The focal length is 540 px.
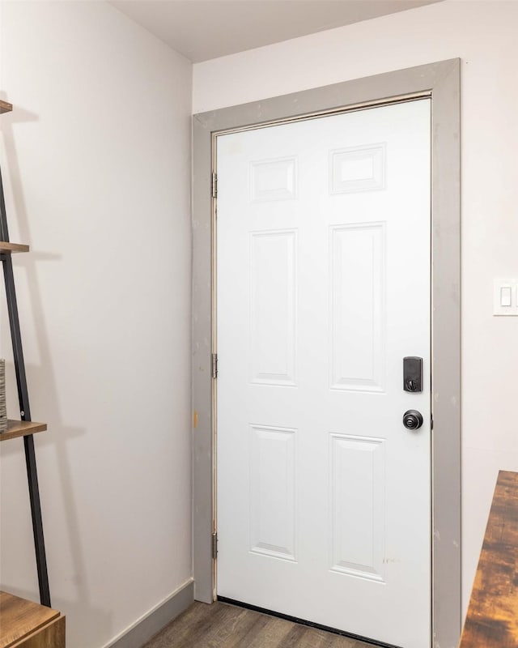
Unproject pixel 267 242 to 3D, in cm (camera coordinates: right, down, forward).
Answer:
(4, -34, 225)

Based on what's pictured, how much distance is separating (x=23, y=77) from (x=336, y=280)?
1.26 m

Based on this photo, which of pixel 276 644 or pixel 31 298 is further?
pixel 276 644

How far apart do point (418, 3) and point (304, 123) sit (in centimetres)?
56

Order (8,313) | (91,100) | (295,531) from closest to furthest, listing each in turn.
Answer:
(8,313)
(91,100)
(295,531)

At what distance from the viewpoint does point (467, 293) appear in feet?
6.19

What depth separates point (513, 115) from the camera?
1808 millimetres

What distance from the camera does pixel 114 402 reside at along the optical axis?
1.98m

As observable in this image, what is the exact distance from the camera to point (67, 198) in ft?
5.87

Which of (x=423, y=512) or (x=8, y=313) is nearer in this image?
(x=8, y=313)

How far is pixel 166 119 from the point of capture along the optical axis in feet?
7.36

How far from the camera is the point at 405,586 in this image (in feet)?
6.57

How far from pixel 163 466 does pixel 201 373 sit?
16.6 inches

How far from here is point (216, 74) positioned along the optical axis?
7.66 feet

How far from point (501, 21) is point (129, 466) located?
6.73ft

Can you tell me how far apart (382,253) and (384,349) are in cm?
36

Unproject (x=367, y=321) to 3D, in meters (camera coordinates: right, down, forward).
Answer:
(0.42, -0.01, 2.06)

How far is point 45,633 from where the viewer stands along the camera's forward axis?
1201mm

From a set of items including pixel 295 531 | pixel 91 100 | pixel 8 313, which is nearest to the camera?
pixel 8 313

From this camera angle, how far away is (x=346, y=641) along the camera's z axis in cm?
207

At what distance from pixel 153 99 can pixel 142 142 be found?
0.67ft

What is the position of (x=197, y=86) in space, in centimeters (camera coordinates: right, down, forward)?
(-27, -105, 238)

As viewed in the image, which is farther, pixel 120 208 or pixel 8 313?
pixel 120 208
